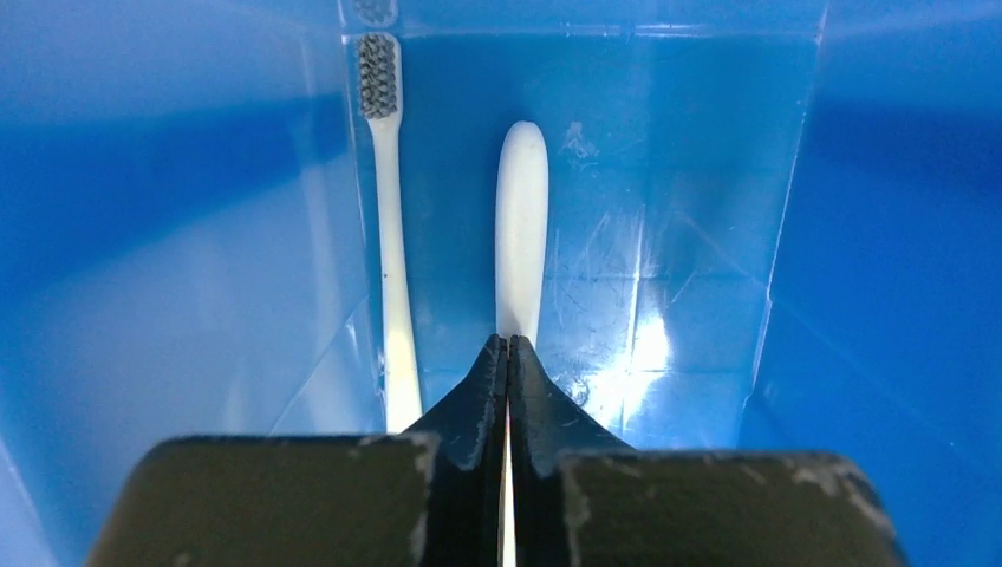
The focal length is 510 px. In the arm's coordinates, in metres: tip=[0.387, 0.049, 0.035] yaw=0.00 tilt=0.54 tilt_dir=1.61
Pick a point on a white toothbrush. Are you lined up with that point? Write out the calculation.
White toothbrush: pixel (381, 85)
Where the gripper would land: (510, 326)
Error right in the image ≈ -0.033 m
Error up in the image ≈ 0.072 m
Image right, in the arm's axes = (cos(yaw), sin(yaw)) = (cos(0.00), sin(0.00)) = (1.000, 0.000)
Image up, in the arm's axes = (-sin(yaw), cos(yaw)) = (0.000, 1.000)
Move = error right × image right + error up × image up = -0.033 × (1.000, 0.000) + 0.072 × (0.000, 1.000) = (-0.033, 0.072) m
Target = tip + move = (0.387, 0.049) + (-0.033, 0.072) = (0.354, 0.121) m
Length of the move = √((-0.033)² + 0.072²) = 0.079 m
Lined up (within 0.02 m)? 0.079 ≥ 0.02, so no
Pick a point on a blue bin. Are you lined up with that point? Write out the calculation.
Blue bin: pixel (753, 123)
Where the gripper would land: (510, 326)
Error right in the image ≈ 0.068 m
Error up in the image ≈ 0.063 m
Image right, in the arm's axes = (cos(yaw), sin(yaw)) = (cos(0.00), sin(0.00)) = (1.000, 0.000)
Image up, in the arm's axes = (-sin(yaw), cos(yaw)) = (0.000, 1.000)
Move = error right × image right + error up × image up = 0.068 × (1.000, 0.000) + 0.063 × (0.000, 1.000) = (0.068, 0.063) m
Target = tip + move = (0.387, 0.049) + (0.068, 0.063) = (0.455, 0.112) m
Length of the move = √(0.068² + 0.063²) = 0.093 m
Lined up (within 0.02 m)? 0.093 ≥ 0.02, so no
